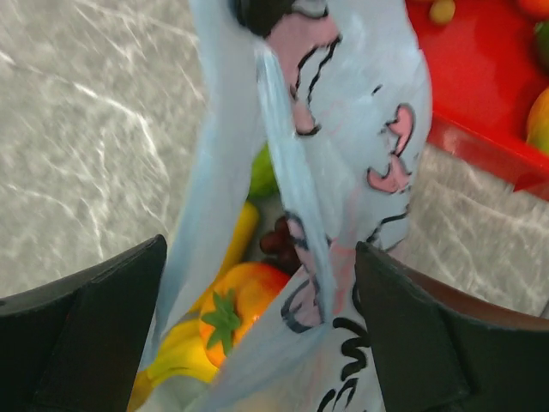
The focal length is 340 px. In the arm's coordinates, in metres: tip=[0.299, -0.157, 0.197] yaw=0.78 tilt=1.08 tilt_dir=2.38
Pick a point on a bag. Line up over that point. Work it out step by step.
Bag: at (317, 79)
Going straight down, the gripper lands at: (279, 262)
Gap right in the image ≈ 0.024 m
Gap up in the image ≈ 0.063 m
Image right, in the arm's axes = (cos(yaw), sin(yaw)) = (cos(0.78), sin(0.78)) = (0.711, 0.703)
Image up, in the arm's axes = (-sin(yaw), cos(yaw)) = (-0.703, 0.711)
Move = gap right * image right + gap up * image up = 0.024 * (0.711, 0.703) + 0.063 * (-0.703, 0.711) = (-0.027, 0.062) m
New position = tip + move = (0.299, -0.157) + (-0.027, 0.062) = (0.272, -0.095) m
Distance to move = sqrt((-0.027)^2 + 0.062^2) = 0.068 m
Lined up before moving (within 0.02 m)? 0.068 >= 0.02, so no
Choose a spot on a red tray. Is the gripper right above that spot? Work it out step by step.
Red tray: at (489, 77)
Going straight down, the gripper lands at: (279, 262)
Gap right in the image ≈ 0.221 m
Gap up in the image ≈ 0.194 m
Image right, in the arm's axes = (cos(yaw), sin(yaw)) = (cos(0.78), sin(0.78)) = (0.711, 0.703)
Image up, in the arm's axes = (-sin(yaw), cos(yaw)) = (-0.703, 0.711)
Move = gap right * image right + gap up * image up = 0.221 * (0.711, 0.703) + 0.194 * (-0.703, 0.711) = (0.021, 0.293) m
New position = tip + move = (0.299, -0.157) + (0.021, 0.293) = (0.320, 0.136) m
Distance to move = sqrt(0.021^2 + 0.293^2) = 0.294 m
Lined up (within 0.02 m)? 0.294 >= 0.02, so no
